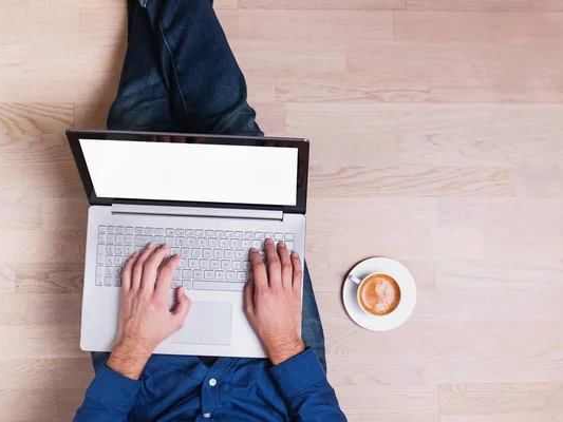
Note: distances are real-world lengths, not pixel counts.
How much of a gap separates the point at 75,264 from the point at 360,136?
0.71m

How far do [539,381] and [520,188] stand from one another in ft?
1.47

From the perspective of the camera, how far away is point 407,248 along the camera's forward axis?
1230mm

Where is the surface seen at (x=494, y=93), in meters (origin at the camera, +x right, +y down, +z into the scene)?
(0.49, -0.27, 1.24)

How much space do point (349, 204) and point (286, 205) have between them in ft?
0.92

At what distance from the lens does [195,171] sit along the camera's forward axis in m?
0.94

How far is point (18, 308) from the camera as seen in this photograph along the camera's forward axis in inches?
47.3

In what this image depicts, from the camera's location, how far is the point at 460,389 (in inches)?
48.6

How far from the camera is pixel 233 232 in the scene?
1.01 metres

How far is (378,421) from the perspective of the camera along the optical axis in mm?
1229

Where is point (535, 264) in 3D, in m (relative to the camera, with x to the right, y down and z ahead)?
(0.58, 0.12, 1.24)

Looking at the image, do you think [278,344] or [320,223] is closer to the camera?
[278,344]

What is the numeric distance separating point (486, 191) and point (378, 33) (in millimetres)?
441

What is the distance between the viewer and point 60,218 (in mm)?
1209

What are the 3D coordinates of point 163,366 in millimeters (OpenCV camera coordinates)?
(-232, 305, 1051)

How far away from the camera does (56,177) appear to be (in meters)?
1.21

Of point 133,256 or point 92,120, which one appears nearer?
point 133,256

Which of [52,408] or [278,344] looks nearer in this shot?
[278,344]

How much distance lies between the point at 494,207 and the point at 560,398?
1.53 feet

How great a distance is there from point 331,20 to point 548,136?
570 millimetres

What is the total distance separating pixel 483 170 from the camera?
124 cm
